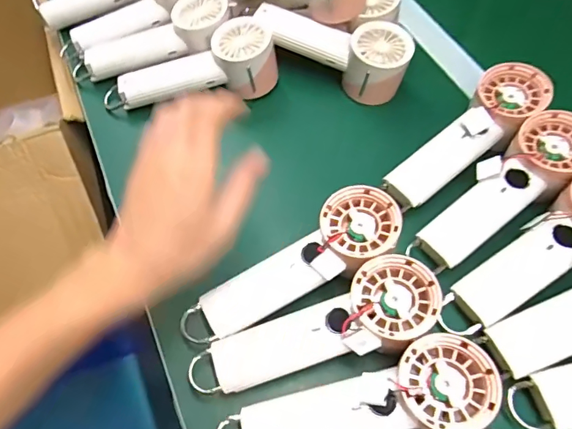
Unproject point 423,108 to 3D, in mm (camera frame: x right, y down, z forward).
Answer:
(149, -115, 507)

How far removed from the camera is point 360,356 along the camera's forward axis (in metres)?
0.339

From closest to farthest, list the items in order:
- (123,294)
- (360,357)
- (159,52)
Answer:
(123,294) → (360,357) → (159,52)

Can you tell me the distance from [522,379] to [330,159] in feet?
0.955

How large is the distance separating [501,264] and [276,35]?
308mm

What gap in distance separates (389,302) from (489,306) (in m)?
0.095

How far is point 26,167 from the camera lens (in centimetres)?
50.5

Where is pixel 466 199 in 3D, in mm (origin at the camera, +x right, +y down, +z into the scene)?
(161, -13, 419)

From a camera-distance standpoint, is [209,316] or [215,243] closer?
[215,243]

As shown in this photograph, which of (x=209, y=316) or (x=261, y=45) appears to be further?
(x=261, y=45)

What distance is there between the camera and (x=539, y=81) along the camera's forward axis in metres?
0.442

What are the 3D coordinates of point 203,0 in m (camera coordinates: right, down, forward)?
(-0.094, -0.242, 0.511)

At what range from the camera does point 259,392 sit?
13.55 inches

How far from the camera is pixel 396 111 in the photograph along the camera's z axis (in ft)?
1.694

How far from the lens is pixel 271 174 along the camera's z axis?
0.541 m

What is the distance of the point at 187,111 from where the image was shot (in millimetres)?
329

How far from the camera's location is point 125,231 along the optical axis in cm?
31.1

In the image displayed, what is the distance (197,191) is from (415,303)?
17.9 centimetres

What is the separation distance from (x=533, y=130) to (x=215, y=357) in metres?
0.344

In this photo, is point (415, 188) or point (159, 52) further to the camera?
point (159, 52)

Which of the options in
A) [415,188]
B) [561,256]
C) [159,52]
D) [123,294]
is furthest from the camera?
[159,52]

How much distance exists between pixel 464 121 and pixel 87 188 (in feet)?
1.373

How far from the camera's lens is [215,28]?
0.491m
